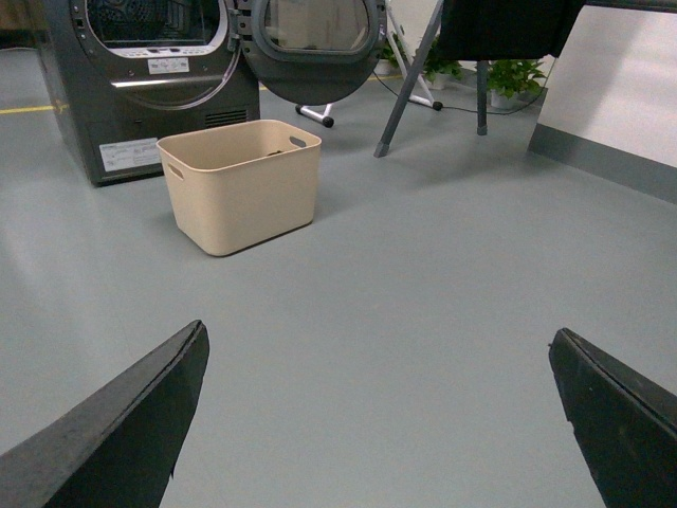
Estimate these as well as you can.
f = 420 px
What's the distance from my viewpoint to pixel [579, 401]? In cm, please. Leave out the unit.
8.7

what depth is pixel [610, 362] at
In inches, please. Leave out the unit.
3.3

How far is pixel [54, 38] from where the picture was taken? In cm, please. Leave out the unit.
107.7

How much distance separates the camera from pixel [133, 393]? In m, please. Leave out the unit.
0.073

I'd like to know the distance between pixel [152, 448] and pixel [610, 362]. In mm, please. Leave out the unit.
91

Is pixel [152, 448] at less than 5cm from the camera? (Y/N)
N

